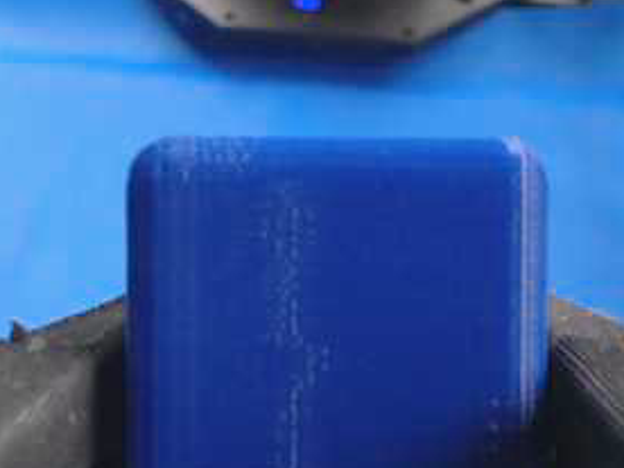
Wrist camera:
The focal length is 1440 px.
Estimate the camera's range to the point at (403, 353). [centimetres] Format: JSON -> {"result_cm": 13.1}
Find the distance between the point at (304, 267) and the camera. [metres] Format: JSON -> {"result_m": 0.130}
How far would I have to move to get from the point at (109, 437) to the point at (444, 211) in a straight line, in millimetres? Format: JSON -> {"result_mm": 39}
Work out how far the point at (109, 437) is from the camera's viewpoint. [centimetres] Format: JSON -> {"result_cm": 13.8}
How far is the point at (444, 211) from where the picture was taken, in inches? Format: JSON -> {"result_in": 5.1}
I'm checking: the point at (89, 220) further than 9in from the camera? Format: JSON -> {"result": true}
